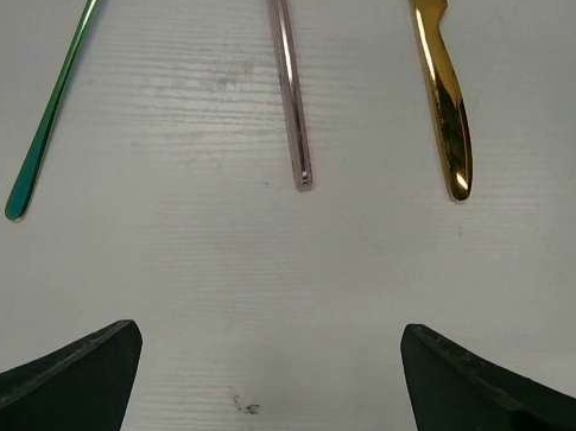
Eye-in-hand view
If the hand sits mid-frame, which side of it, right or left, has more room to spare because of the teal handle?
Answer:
Right.
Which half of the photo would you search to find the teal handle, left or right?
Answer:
Left.
